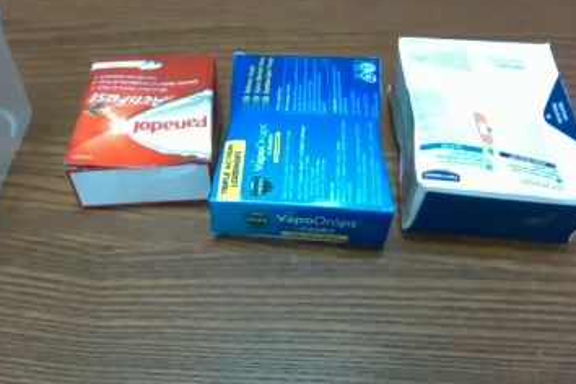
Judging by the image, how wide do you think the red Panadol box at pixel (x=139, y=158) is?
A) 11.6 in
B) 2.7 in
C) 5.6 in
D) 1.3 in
B
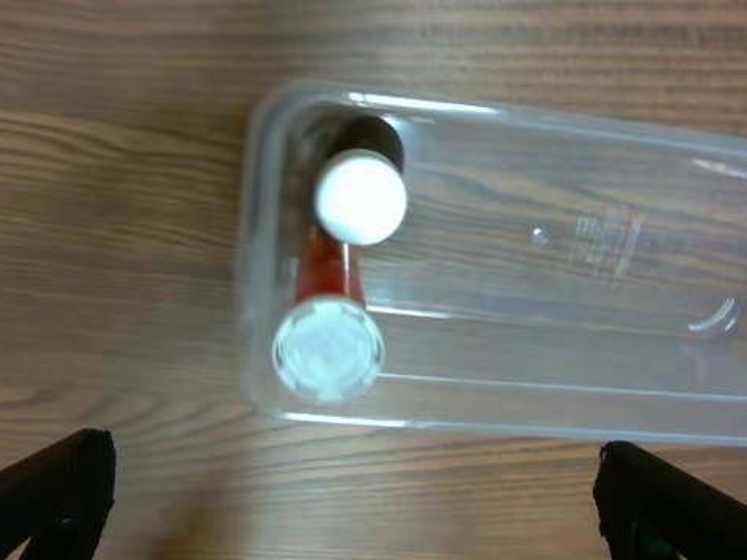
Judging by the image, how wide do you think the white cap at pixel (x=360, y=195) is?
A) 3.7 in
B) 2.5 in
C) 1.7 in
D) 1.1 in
D
